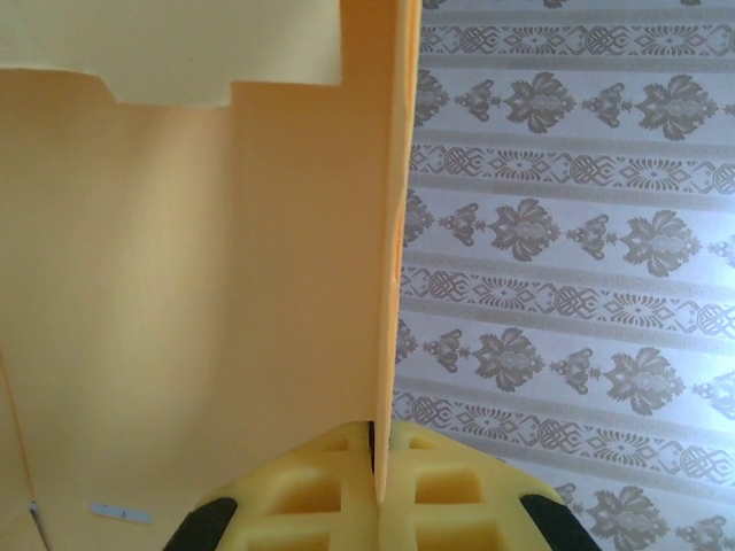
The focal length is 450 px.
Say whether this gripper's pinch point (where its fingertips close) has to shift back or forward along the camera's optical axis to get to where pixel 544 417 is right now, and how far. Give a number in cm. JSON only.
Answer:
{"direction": "forward", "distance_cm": 38.0}

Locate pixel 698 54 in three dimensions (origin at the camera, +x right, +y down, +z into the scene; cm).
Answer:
(33.9, -22.8, 45.9)

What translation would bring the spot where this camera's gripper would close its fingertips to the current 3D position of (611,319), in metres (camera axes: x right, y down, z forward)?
(0.249, 0.011, 0.371)

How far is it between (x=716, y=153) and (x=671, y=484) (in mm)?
338

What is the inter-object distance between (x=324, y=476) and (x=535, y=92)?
1.699 ft

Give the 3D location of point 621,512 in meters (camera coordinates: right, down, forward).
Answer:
(0.256, 0.242, 0.452)

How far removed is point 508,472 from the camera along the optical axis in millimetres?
69

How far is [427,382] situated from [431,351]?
1.37 inches

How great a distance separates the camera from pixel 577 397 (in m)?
0.47

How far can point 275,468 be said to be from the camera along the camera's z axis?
0.07m

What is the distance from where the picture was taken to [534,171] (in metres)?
0.49

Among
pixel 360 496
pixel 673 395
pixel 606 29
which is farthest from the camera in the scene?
pixel 606 29

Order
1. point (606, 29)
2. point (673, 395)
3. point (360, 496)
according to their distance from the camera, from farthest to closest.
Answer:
1. point (606, 29)
2. point (673, 395)
3. point (360, 496)

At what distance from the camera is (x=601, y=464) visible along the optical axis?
1.505 ft

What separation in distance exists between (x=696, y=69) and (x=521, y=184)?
0.21m

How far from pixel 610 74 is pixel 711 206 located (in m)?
0.17

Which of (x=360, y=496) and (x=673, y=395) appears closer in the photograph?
(x=360, y=496)

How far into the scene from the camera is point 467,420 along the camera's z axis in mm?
490

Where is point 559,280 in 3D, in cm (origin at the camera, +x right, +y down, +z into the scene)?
(20.1, 0.6, 47.7)

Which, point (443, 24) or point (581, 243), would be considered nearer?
point (581, 243)

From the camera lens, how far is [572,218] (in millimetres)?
477

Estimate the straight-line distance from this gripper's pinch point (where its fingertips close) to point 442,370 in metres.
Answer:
0.42

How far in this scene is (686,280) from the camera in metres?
0.45

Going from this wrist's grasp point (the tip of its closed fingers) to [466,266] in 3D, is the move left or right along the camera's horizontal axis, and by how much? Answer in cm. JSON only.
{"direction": "right", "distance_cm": 10.5}

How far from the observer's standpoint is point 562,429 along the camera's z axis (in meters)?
0.47

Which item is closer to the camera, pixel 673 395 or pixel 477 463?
pixel 477 463
